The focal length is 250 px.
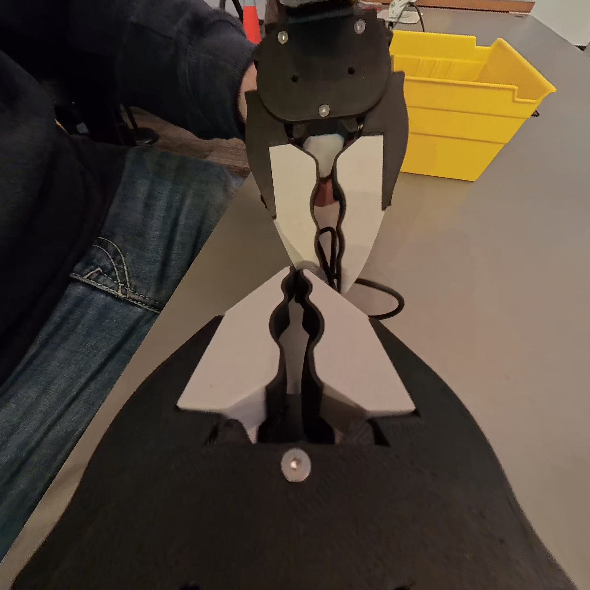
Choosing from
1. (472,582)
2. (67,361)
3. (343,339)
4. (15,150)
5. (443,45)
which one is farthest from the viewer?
(443,45)

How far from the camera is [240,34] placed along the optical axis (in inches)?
7.44

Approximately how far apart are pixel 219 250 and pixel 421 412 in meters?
0.229

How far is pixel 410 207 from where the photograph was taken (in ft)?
0.974

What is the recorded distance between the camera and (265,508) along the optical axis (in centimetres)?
4.4

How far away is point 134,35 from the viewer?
192mm

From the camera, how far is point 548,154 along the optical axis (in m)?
0.378

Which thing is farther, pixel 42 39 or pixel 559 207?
pixel 559 207

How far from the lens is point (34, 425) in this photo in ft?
0.623

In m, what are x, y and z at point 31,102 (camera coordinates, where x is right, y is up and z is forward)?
(-0.210, 0.153, 0.197)

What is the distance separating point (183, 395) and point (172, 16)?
269mm

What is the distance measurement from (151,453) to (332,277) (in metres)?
0.130

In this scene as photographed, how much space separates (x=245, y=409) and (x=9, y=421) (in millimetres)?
243

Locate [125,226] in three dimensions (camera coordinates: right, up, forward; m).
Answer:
(-0.173, 0.070, 0.253)

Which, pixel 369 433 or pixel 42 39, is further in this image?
pixel 42 39

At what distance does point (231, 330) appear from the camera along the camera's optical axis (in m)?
0.088

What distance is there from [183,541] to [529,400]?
0.232 metres

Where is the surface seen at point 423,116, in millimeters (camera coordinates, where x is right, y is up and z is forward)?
(143, 199, 276)

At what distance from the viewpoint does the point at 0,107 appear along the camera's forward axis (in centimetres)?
18.3

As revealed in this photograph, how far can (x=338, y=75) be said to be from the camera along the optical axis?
133mm

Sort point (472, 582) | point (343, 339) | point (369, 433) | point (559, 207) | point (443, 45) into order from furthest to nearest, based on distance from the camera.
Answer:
point (443, 45), point (559, 207), point (343, 339), point (369, 433), point (472, 582)

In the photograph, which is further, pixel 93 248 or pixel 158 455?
pixel 93 248

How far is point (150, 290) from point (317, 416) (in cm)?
20.4
